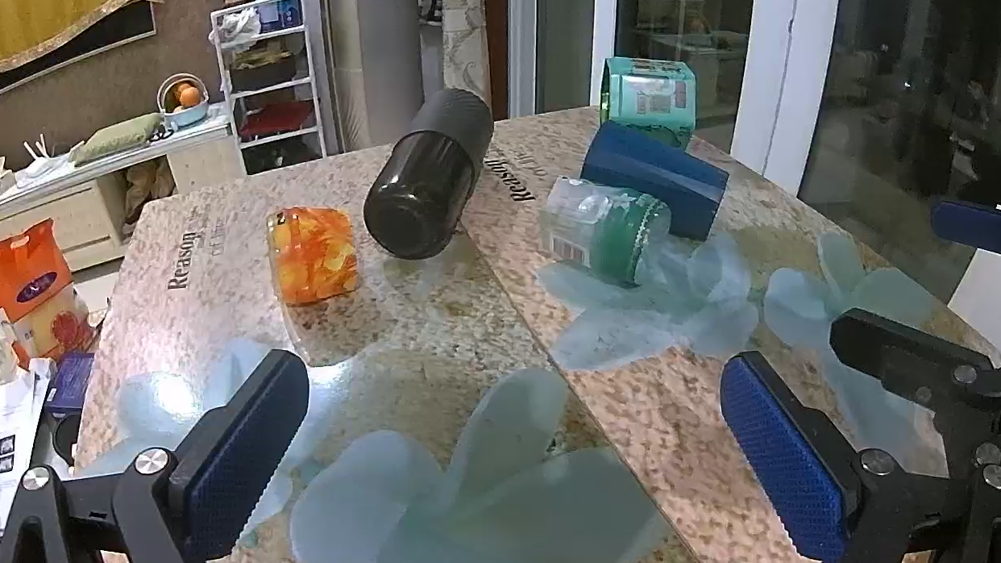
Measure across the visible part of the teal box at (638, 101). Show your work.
Physical size ~ 9.8 cm
Opposite edges: (600, 98), (695, 106)
Size in pixels = sqrt((695 - 600)**2 + (106 - 98)**2) = 95 px
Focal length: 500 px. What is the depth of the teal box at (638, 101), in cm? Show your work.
Distance = focal length * physical size / size in pixels = 500 * 9.8 / 95 = 51.6 cm
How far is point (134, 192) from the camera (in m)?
1.498
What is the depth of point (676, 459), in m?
0.229
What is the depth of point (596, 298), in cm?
33.8
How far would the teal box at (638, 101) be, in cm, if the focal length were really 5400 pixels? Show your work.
Distance = focal length * physical size / size in pixels = 5400 * 9.8 / 95 = 557.1 cm
